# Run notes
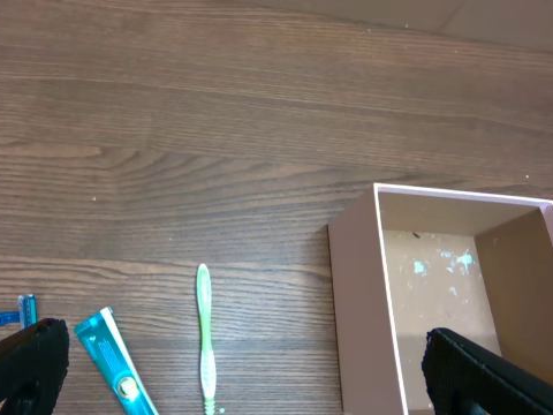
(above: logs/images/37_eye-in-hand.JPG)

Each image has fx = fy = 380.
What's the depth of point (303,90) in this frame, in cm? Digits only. 48.7
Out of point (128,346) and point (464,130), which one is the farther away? point (464,130)
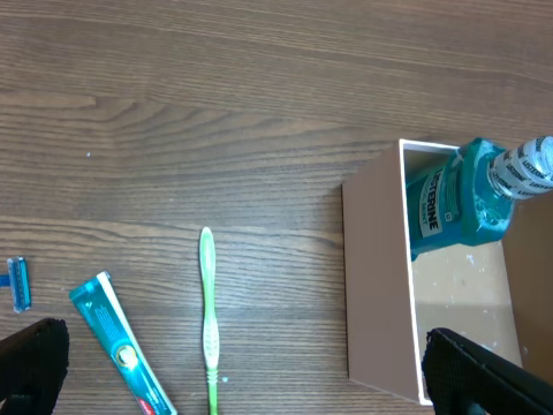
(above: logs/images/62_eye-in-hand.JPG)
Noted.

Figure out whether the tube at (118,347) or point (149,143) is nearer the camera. tube at (118,347)
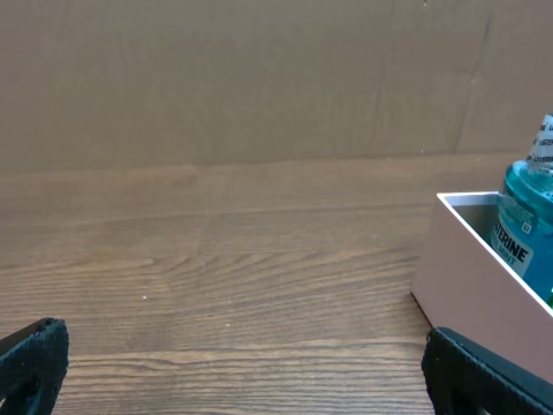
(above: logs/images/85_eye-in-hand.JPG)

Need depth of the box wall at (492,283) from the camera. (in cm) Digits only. 23.8
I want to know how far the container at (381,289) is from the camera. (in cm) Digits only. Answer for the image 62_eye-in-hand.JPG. 29.5
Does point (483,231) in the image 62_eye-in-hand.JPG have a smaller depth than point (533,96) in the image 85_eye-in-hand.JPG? yep
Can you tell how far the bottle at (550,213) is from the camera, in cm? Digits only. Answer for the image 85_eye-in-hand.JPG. 23.8
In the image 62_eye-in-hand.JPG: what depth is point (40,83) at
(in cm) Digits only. 33.5
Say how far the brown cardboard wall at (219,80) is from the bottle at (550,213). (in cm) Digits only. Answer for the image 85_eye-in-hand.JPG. 44.0
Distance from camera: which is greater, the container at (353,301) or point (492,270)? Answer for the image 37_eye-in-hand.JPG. point (492,270)
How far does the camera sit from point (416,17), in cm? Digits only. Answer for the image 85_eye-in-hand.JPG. 54.0
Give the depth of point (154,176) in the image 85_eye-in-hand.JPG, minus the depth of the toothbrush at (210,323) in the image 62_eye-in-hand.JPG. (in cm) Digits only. 26.0
